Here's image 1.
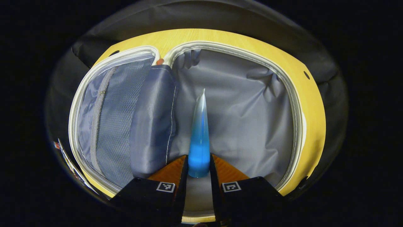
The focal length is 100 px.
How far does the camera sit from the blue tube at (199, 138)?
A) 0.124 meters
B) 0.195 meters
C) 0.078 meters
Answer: A)
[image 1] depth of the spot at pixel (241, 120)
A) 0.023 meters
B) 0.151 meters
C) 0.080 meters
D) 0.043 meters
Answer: B)
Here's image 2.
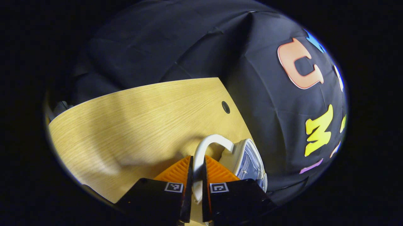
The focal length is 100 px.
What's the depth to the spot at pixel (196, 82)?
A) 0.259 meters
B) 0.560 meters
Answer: A)
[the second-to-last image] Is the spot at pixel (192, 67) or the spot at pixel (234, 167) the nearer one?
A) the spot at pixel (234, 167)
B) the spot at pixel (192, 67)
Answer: A)
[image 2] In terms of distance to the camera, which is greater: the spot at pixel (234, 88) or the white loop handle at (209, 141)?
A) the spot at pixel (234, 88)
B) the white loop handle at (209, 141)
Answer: A)
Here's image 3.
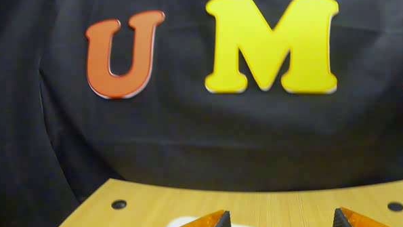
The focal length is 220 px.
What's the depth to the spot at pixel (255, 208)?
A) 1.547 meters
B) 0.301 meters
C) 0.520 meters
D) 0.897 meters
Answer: C)
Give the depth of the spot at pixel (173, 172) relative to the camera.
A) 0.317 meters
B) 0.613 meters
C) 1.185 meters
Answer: B)
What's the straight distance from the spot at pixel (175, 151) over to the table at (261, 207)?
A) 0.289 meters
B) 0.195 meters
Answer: A)
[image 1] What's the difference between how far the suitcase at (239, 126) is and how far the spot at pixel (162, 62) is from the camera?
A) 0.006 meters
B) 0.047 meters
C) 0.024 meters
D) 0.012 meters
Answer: B)
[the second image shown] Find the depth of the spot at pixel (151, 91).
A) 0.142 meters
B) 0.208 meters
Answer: A)
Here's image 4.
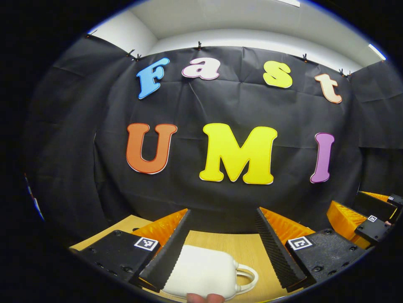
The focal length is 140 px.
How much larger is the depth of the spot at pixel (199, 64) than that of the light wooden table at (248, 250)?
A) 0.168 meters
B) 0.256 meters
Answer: B)
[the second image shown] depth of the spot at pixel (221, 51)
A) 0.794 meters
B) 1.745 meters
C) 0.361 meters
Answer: C)
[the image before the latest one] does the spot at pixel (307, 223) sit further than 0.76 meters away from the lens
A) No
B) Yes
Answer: A)
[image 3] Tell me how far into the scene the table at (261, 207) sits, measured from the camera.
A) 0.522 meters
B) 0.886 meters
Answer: A)
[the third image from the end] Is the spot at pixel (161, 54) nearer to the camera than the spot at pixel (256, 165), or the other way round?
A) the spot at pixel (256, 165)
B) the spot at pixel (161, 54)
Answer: A)
